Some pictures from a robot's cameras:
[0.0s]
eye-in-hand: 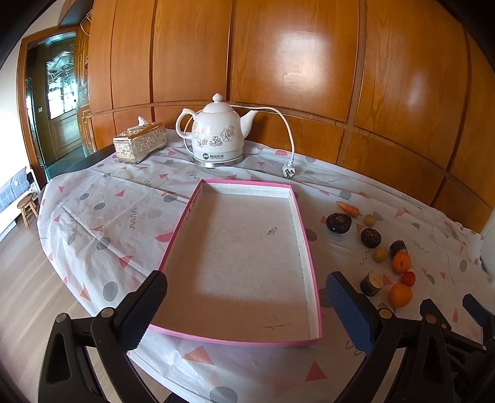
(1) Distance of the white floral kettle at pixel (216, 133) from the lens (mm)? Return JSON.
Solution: {"estimate_mm": 444}
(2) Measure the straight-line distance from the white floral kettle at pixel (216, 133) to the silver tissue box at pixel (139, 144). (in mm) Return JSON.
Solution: {"estimate_mm": 276}
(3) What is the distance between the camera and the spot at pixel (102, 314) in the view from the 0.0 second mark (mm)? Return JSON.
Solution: {"estimate_mm": 57}
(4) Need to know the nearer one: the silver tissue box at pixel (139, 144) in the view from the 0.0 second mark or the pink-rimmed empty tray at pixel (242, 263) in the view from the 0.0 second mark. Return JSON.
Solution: {"estimate": "pink-rimmed empty tray"}
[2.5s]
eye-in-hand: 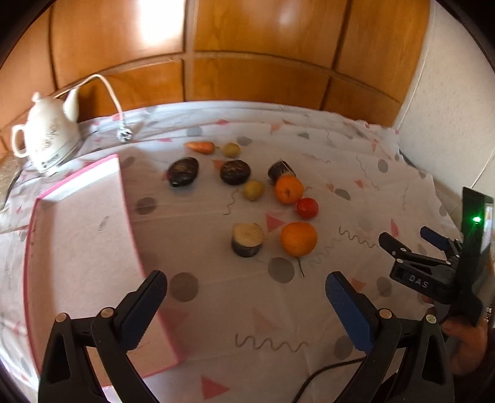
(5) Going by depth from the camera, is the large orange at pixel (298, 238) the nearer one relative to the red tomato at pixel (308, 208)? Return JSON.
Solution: {"estimate": true}
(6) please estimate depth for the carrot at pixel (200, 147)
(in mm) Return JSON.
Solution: {"estimate_mm": 303}
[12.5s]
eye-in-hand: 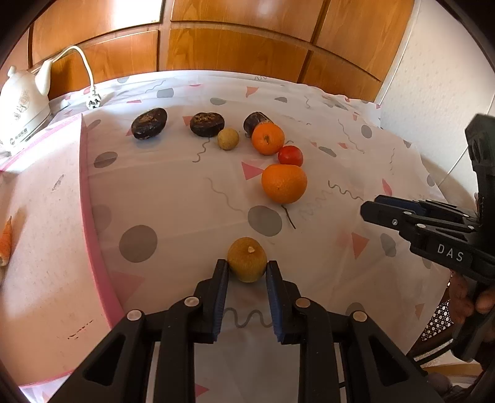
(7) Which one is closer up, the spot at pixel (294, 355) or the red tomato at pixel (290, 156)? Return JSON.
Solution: {"estimate": "spot at pixel (294, 355)"}
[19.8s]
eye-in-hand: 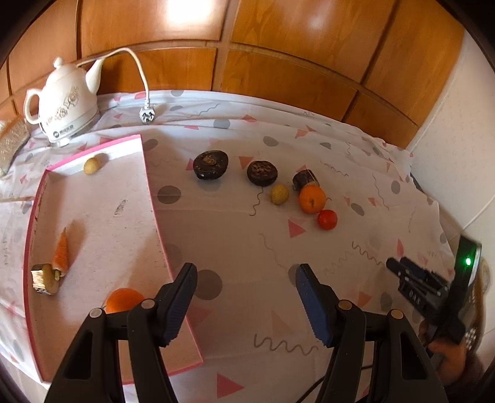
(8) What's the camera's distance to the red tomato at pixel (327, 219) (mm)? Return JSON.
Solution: {"estimate_mm": 241}
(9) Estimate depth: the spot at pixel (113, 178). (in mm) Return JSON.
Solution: {"estimate_mm": 215}
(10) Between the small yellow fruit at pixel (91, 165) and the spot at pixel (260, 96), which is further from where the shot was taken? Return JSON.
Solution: {"estimate": "spot at pixel (260, 96)"}
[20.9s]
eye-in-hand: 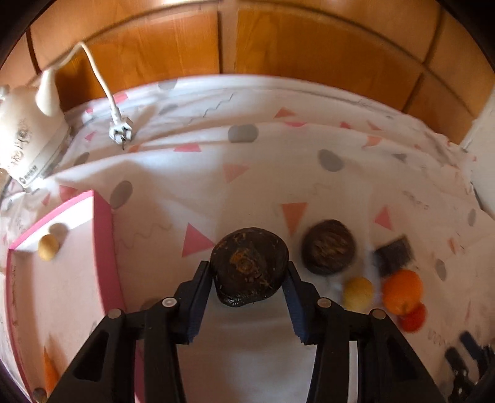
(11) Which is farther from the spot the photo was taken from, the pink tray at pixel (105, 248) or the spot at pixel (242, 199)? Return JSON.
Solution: {"estimate": "spot at pixel (242, 199)"}
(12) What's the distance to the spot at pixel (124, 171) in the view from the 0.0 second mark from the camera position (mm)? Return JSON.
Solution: {"estimate_mm": 485}
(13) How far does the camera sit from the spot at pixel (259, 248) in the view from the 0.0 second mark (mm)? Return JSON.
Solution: {"estimate_mm": 282}
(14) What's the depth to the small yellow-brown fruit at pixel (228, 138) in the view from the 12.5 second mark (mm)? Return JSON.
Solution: {"estimate_mm": 202}
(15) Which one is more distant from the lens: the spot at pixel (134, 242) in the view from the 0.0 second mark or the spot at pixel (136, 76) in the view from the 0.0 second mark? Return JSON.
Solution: {"estimate": "spot at pixel (136, 76) in the view from the 0.0 second mark"}
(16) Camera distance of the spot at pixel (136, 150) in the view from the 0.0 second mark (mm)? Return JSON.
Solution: {"estimate_mm": 507}
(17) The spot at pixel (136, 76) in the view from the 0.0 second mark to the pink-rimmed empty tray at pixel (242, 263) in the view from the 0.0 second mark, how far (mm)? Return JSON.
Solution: {"estimate_mm": 917}
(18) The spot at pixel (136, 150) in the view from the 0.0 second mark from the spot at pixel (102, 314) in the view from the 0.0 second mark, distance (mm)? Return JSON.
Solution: {"estimate_mm": 590}
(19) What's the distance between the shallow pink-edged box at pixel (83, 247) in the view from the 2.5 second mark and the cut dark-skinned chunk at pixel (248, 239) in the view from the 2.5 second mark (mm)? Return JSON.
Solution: {"estimate_mm": 207}
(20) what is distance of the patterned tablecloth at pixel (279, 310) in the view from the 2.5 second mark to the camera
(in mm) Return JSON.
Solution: {"estimate_mm": 169}
